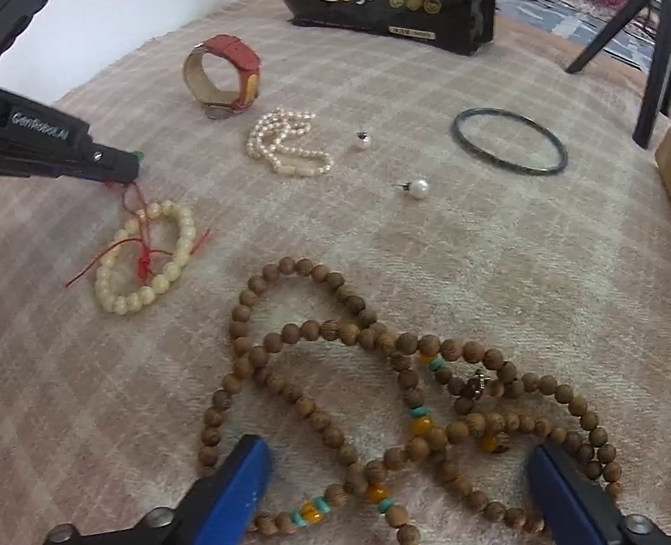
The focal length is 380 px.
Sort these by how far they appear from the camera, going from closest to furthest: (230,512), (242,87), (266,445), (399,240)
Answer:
1. (230,512)
2. (266,445)
3. (399,240)
4. (242,87)

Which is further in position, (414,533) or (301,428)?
(301,428)

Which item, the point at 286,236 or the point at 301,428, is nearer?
the point at 301,428

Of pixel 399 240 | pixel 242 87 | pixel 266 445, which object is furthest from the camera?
pixel 242 87

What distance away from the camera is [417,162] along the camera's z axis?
7.30 inches

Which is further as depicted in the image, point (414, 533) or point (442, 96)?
point (442, 96)

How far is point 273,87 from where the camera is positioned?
0.850ft

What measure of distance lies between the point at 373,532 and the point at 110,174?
220mm

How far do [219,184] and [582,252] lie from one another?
0.177 meters

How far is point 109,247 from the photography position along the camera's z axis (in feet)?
0.568

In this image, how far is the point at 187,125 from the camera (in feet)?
0.776

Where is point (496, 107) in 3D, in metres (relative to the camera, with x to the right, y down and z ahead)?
(0.103, -0.117, 0.228)

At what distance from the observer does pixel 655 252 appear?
142 millimetres

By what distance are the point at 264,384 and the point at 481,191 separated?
12.9 centimetres

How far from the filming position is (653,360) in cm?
10.8

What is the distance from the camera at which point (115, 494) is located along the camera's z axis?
0.100 meters

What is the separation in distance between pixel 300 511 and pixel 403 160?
0.532 ft

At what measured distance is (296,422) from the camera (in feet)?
0.366

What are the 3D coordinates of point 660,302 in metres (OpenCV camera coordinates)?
(0.142, 0.007, 0.124)

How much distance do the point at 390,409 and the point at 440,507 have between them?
1.33 inches

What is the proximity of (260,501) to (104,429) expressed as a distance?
69 mm

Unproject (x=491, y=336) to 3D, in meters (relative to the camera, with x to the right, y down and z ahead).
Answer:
(0.053, 0.021, 0.123)

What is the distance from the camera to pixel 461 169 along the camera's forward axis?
181 mm
